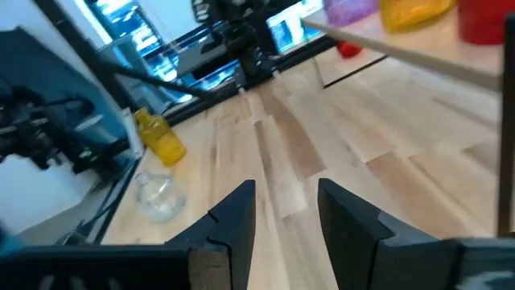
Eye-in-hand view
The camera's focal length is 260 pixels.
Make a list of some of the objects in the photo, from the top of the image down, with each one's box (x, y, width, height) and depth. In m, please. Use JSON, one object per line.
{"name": "red object", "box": [458, 0, 57, 44], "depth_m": 0.159}
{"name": "wooden shelf", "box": [302, 9, 200, 81], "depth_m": 0.188}
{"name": "red object", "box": [336, 41, 26, 17], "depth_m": 0.622}
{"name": "yellow glass bottle", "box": [135, 108, 52, 58], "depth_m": 0.544}
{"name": "clear glass bottle", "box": [135, 172, 51, 50], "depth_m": 0.411}

